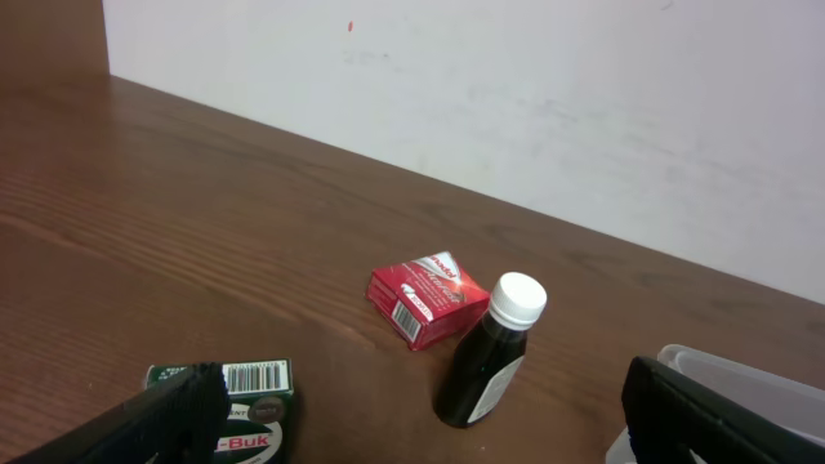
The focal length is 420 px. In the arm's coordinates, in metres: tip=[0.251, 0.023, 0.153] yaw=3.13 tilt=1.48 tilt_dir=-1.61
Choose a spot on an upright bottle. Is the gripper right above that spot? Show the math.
Upright bottle: at (491, 355)
Where the gripper would land: below the picture
Error right in the picture: about 0.079 m
Error up in the picture: about 0.117 m
Picture right, in the arm's axes = (cos(yaw), sin(yaw)) = (cos(3.13), sin(3.13)) = (-1.000, 0.012)
Picture up, in the arm's axes = (-sin(yaw), cos(yaw)) = (-0.012, -1.000)
Move = error right * picture right + error up * picture up = 0.079 * (-1.000, 0.012) + 0.117 * (-0.012, -1.000) = (-0.080, -0.116) m
Goal = tip + move = (0.251, 0.023) + (-0.080, -0.116) = (0.171, -0.093) m
Length of the move = sqrt((-0.080)^2 + (-0.116)^2) = 0.141 m
Lined up (within 0.02 m)? 0.141 >= 0.02, so no
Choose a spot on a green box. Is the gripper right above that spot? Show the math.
Green box: at (248, 400)
Where the gripper would land: below the picture
Error right in the picture: about -0.050 m
Error up in the picture: about 0.065 m
Picture right, in the arm's axes = (cos(yaw), sin(yaw)) = (cos(3.13), sin(3.13)) = (-1.000, 0.012)
Picture up, in the arm's axes = (-sin(yaw), cos(yaw)) = (-0.012, -1.000)
Move = error right * picture right + error up * picture up = -0.050 * (-1.000, 0.012) + 0.065 * (-0.012, -1.000) = (0.049, -0.066) m
Goal = tip + move = (0.251, 0.023) + (0.049, -0.066) = (0.300, -0.043) m
Length of the move = sqrt(0.049^2 + (-0.066)^2) = 0.082 m
Lined up (within 0.02 m)? 0.082 >= 0.02, so no
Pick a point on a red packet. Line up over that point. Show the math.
Red packet: at (428, 298)
Where the gripper would land: below the picture
Error right in the picture: about 0.050 m
Error up in the picture: about 0.195 m
Picture right, in the arm's axes = (cos(yaw), sin(yaw)) = (cos(3.13), sin(3.13)) = (-1.000, 0.012)
Picture up, in the arm's axes = (-sin(yaw), cos(yaw)) = (-0.012, -1.000)
Move = error right * picture right + error up * picture up = 0.050 * (-1.000, 0.012) + 0.195 * (-0.012, -1.000) = (-0.052, -0.194) m
Goal = tip + move = (0.251, 0.023) + (-0.052, -0.194) = (0.199, -0.171) m
Length of the move = sqrt((-0.052)^2 + (-0.194)^2) = 0.201 m
Lined up to begin with (within 0.02 m)? 0.201 >= 0.02, so no
